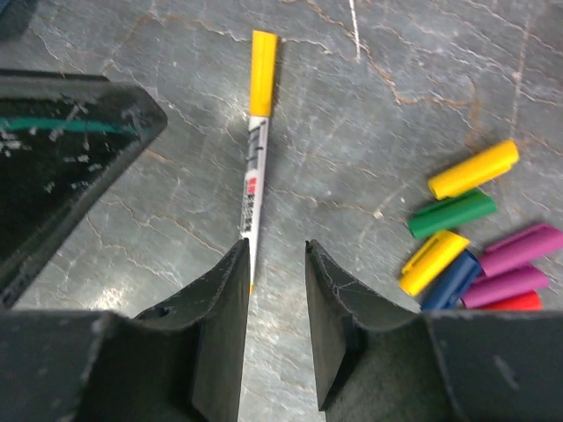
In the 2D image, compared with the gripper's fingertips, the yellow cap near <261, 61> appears higher.
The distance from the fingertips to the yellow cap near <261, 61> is 9 centimetres.
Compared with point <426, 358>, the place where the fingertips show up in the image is higher.
